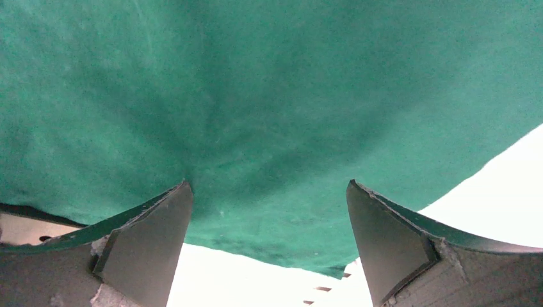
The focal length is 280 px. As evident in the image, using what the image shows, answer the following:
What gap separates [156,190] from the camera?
15.7 cm

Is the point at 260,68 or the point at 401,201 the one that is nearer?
the point at 260,68

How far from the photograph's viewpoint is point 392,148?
18.6 cm

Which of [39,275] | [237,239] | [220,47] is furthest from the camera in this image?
[237,239]

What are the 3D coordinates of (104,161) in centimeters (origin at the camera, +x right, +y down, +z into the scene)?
(-8.2, 0.3, 13.5)

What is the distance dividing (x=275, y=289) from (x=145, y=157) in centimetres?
20.5

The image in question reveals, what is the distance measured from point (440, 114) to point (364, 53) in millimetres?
79

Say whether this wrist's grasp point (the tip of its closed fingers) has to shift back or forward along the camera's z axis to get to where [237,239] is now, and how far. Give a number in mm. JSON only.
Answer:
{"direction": "forward", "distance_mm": 58}

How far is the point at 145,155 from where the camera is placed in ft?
0.460

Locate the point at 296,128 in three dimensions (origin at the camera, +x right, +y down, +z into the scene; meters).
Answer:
(0.015, -0.014, 0.152)

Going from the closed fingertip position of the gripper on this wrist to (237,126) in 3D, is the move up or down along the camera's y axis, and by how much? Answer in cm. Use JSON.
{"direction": "up", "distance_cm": 3.1}

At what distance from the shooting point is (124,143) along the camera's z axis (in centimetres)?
13.1

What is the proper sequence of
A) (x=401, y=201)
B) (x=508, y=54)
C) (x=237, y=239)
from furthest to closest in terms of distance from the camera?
(x=401, y=201) > (x=237, y=239) > (x=508, y=54)

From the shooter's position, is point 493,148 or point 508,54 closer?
point 508,54

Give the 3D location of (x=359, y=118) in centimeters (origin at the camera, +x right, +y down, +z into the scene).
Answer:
(5.2, -2.1, 16.1)

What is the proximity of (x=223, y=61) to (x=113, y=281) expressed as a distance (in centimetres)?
9.0

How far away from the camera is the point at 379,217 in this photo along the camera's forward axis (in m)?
0.103

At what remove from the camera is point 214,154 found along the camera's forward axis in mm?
149

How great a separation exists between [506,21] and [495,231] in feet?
0.607

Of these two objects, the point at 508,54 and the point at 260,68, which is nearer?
the point at 260,68

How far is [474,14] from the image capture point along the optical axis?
0.431 feet

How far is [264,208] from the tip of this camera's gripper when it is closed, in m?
0.038

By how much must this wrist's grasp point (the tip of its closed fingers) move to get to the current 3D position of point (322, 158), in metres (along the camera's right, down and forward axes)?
(0.034, -0.014, 0.021)

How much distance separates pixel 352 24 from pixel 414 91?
0.204ft

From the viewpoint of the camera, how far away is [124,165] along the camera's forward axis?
14.0 cm

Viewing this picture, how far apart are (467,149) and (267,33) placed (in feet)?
0.593

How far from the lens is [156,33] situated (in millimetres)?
104
